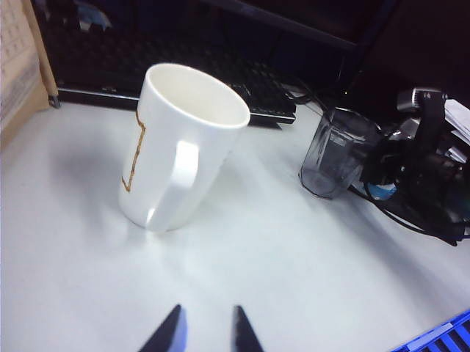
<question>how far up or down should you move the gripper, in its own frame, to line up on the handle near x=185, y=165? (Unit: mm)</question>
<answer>down 21mm</answer>
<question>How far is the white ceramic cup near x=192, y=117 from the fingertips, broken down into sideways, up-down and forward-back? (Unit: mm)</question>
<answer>left 25mm, up 7mm and forward 146mm</answer>
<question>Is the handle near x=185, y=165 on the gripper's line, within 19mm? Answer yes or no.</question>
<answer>no</answer>
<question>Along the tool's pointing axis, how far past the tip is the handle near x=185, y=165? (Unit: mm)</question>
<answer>132mm</answer>
